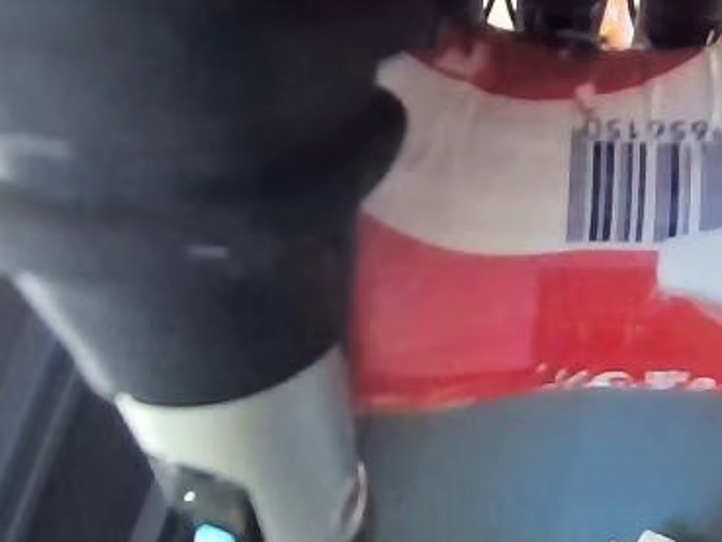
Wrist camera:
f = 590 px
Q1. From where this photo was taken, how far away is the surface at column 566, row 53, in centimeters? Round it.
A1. It's roughly 8 centimeters from the lens.

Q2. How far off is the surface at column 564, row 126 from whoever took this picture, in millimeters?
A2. 78 millimeters.

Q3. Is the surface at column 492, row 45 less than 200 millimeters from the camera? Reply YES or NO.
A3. YES

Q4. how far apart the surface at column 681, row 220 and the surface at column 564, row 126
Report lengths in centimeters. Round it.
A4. That's roughly 2 centimeters.

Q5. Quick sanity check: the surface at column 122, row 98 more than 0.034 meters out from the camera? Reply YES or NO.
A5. YES

